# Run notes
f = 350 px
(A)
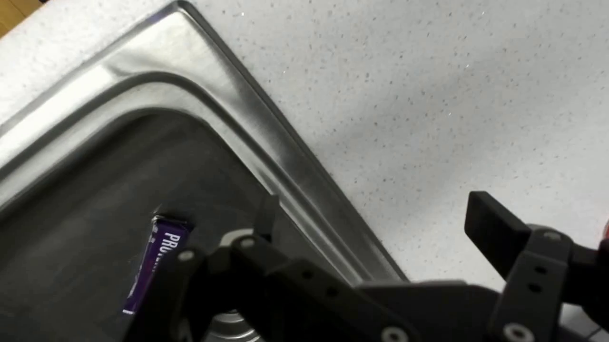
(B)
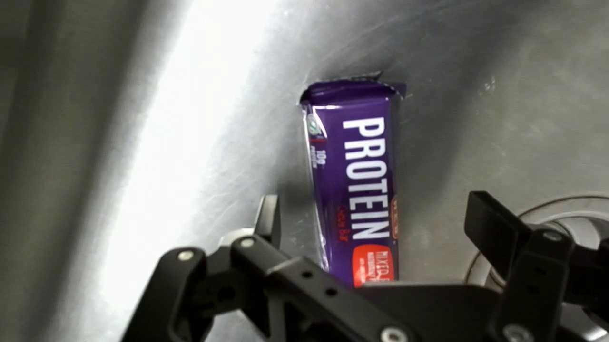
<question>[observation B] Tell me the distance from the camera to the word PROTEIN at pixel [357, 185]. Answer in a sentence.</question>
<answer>The photo places the word PROTEIN at pixel [357, 185] at a depth of 15.4 cm.</answer>
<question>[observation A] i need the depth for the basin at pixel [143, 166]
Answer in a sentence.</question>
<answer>The basin at pixel [143, 166] sits 39.1 cm from the camera.</answer>
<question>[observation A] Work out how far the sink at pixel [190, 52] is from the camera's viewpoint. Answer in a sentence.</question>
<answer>The distance between the lens and the sink at pixel [190, 52] is 24.5 cm.</answer>
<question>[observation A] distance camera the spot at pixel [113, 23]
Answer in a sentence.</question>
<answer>The z-distance from the camera to the spot at pixel [113, 23] is 23.3 cm.</answer>
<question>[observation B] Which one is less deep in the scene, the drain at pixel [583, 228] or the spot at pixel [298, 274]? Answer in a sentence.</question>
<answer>Of the drain at pixel [583, 228] and the spot at pixel [298, 274], nearest the camera position is the spot at pixel [298, 274].</answer>
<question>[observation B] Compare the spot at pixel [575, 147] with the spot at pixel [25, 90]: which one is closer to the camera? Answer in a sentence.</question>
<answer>Between the spot at pixel [575, 147] and the spot at pixel [25, 90], the one closer to the camera is the spot at pixel [25, 90].</answer>
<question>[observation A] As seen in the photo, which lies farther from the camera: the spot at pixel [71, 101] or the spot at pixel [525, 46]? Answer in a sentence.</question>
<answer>Seen from the camera, of the spot at pixel [71, 101] and the spot at pixel [525, 46] the further one is the spot at pixel [525, 46].</answer>
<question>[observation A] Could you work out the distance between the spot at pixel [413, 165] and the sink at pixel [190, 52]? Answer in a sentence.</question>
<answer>The distance from the spot at pixel [413, 165] to the sink at pixel [190, 52] is 20.8 cm.</answer>
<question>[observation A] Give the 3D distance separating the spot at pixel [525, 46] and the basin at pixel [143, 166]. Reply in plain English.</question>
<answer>Straight-line distance, the spot at pixel [525, 46] to the basin at pixel [143, 166]: 39.8 cm.</answer>
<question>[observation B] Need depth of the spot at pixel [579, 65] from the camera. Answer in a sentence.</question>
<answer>The z-distance from the camera to the spot at pixel [579, 65] is 15.8 cm.</answer>
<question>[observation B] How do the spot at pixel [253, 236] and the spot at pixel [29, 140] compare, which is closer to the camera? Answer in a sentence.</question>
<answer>When the spot at pixel [253, 236] and the spot at pixel [29, 140] are compared by distance to the camera, the closer is the spot at pixel [253, 236].</answer>
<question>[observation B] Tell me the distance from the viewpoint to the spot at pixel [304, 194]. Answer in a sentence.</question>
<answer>Relative to the camera, the spot at pixel [304, 194] sits at a depth of 17.5 cm.</answer>
